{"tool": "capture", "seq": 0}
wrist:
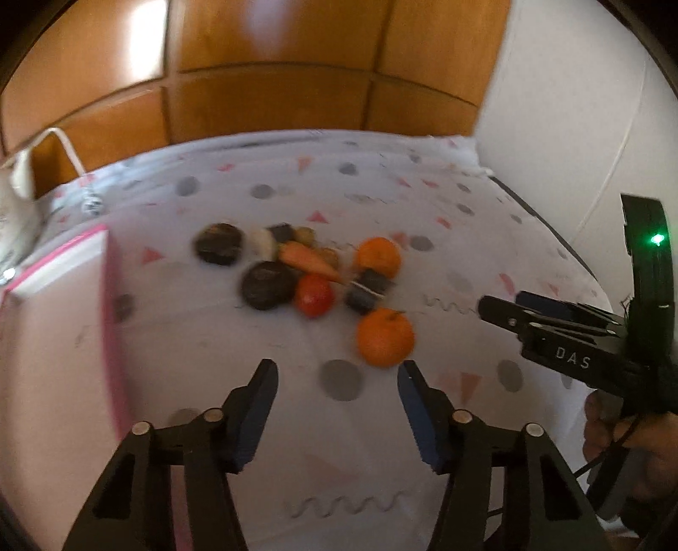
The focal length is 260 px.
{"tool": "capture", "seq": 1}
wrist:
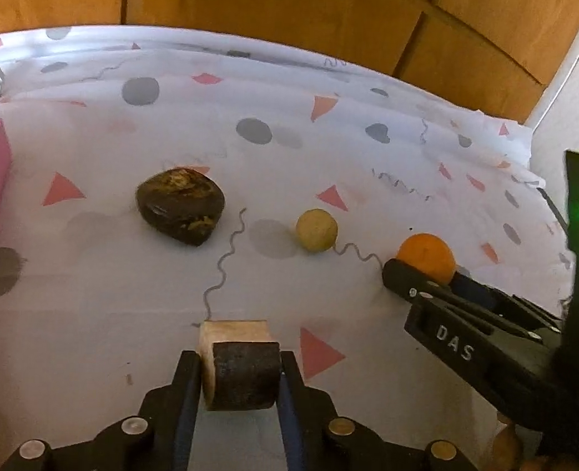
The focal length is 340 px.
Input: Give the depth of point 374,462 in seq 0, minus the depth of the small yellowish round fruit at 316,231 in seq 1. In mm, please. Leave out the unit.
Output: -59
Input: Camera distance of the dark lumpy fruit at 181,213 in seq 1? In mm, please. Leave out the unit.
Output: 163
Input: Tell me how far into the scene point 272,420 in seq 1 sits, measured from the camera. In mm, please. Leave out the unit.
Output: 128
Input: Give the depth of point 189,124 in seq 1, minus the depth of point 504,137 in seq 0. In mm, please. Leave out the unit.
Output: -260
